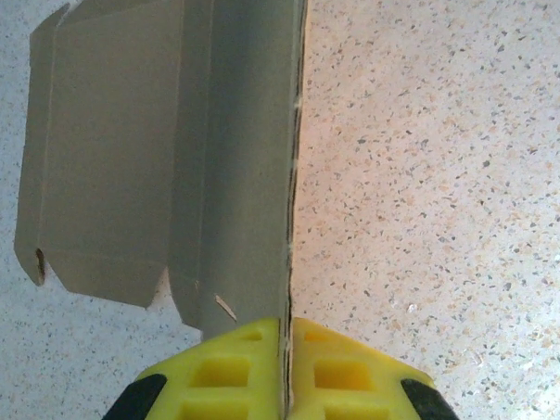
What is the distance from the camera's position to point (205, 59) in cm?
26.6

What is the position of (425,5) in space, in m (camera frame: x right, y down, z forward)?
(0.095, -0.134, 0.232)

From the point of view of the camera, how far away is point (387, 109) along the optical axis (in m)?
0.233

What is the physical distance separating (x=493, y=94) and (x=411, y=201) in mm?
80

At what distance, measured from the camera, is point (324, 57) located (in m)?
0.251

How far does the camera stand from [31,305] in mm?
315

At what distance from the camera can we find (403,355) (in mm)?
213

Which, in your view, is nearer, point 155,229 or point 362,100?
point 362,100

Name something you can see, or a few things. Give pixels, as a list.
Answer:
- thin brown cardboard sheet (246, 170)

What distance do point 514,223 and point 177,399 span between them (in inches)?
8.20

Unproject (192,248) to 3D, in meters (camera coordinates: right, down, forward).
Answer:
(-0.064, 0.028, 0.263)

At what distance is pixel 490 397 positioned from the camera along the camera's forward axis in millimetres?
196

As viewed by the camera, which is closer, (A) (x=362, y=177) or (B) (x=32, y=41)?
(A) (x=362, y=177)

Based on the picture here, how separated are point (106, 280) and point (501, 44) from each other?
32.3 cm

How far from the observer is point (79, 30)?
312 mm

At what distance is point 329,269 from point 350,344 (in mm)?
159

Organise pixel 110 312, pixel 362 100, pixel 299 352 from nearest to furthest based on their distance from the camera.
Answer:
pixel 299 352, pixel 362 100, pixel 110 312

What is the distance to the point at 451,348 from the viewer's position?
0.205m
